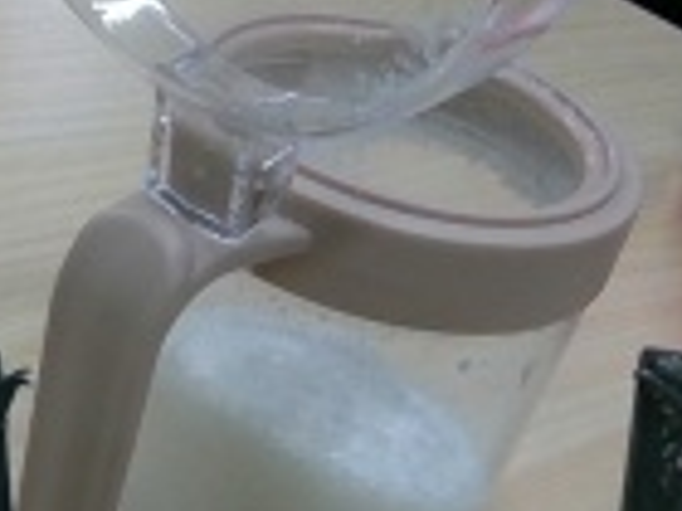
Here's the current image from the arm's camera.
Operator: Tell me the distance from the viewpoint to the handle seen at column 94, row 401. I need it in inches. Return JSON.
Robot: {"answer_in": 5.5}
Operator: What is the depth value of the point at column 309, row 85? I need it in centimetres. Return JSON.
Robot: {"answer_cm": 11.8}
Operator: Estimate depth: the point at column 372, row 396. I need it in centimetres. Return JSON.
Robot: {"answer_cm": 16.5}
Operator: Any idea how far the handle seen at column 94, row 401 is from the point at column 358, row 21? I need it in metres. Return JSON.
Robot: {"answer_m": 0.062}
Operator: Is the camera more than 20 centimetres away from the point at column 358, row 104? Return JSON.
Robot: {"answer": false}
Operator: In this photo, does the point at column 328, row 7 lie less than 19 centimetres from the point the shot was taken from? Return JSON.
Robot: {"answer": true}
